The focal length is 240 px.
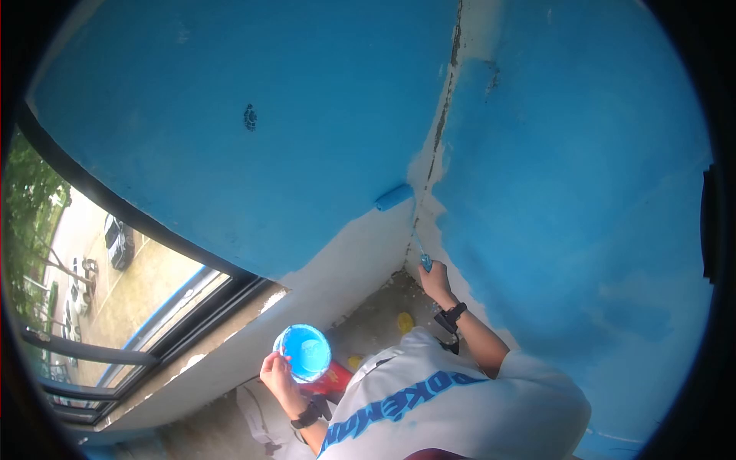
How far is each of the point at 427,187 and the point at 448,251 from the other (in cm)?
31.3

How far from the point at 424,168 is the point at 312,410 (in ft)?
2.225

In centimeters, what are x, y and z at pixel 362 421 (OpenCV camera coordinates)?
(0.3, 28.5, 24.9)

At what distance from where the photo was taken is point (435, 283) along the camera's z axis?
1.901 ft

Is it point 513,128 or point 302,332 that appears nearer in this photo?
point 513,128

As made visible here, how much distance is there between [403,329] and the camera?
154.9cm

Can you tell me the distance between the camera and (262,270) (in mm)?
432

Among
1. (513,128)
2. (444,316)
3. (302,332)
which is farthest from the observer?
(302,332)

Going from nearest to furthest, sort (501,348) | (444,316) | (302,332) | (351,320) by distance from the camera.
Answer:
1. (501,348)
2. (444,316)
3. (302,332)
4. (351,320)

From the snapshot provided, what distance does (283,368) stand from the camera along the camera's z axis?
1.593 ft

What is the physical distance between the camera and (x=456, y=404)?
20.2 centimetres

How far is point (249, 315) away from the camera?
1.940 ft

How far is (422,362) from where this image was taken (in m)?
0.378

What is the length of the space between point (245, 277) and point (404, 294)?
136.7cm

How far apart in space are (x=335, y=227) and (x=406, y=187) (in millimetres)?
200

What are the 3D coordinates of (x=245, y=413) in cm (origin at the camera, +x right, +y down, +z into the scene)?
(-95.6, 157.3, 128.8)

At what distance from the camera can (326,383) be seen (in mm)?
1391

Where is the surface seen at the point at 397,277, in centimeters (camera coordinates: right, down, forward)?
(29.6, 43.0, 183.8)

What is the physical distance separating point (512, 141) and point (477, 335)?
0.422 metres

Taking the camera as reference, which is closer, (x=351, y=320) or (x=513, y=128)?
(x=513, y=128)

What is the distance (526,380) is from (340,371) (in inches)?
64.42

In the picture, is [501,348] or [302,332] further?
[302,332]

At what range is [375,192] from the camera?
519 mm
